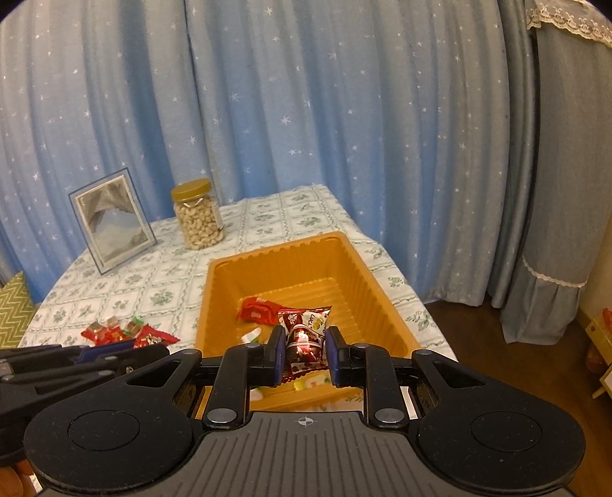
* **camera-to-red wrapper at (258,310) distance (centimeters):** 38.0
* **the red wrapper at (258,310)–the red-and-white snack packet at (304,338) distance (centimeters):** 25.5
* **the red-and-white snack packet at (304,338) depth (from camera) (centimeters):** 13.4
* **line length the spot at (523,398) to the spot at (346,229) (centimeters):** 53.7
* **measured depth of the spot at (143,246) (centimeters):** 63.5
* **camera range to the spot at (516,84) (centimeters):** 70.0
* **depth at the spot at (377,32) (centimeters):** 66.0
